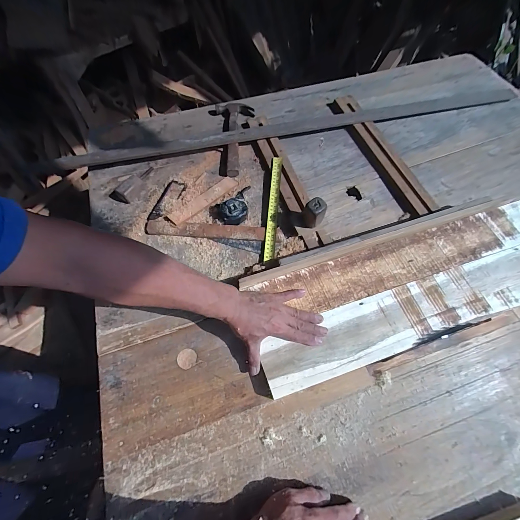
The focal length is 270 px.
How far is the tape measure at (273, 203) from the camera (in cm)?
63.0
